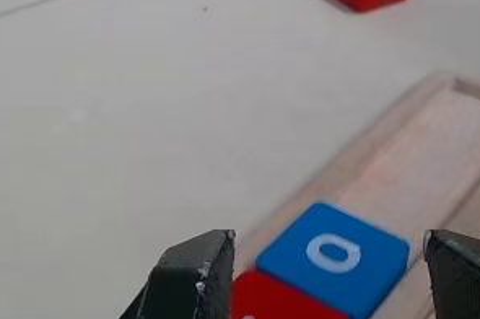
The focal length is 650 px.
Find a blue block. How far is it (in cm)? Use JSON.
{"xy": [332, 256], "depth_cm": 17.0}
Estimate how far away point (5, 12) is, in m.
0.291
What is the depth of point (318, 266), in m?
0.167
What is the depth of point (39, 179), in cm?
20.4
